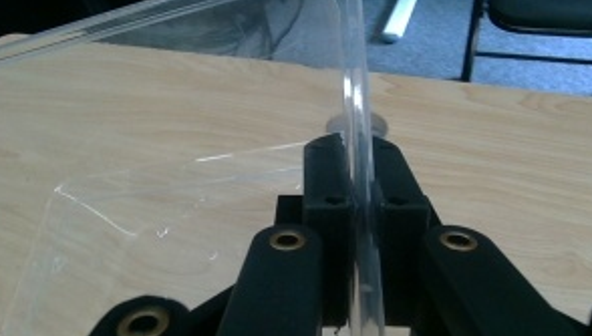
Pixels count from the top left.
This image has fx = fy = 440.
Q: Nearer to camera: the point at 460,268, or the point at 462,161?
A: the point at 460,268
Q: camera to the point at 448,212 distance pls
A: ~12.6 in
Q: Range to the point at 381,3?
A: ~68.4 in
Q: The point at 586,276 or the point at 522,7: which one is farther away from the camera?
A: the point at 522,7
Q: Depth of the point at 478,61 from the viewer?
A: ~54.0 in
